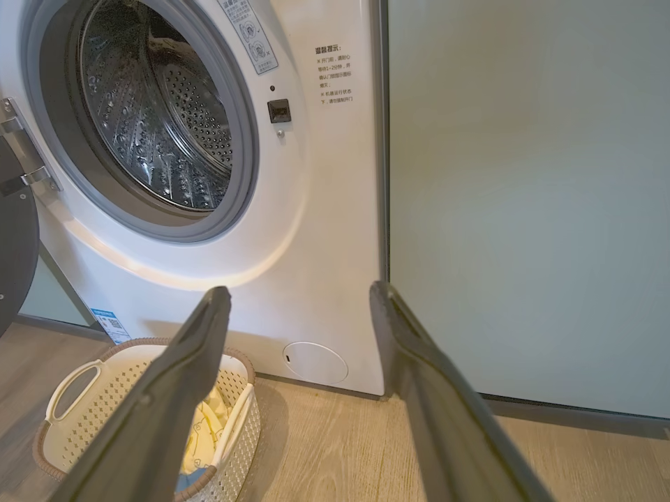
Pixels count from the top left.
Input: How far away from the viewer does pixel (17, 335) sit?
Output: Around 33.3 inches.
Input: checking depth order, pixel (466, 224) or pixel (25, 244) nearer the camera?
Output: Pixel (466, 224) is nearer the lens.
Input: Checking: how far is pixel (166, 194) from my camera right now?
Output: Depth: 20.1 inches.
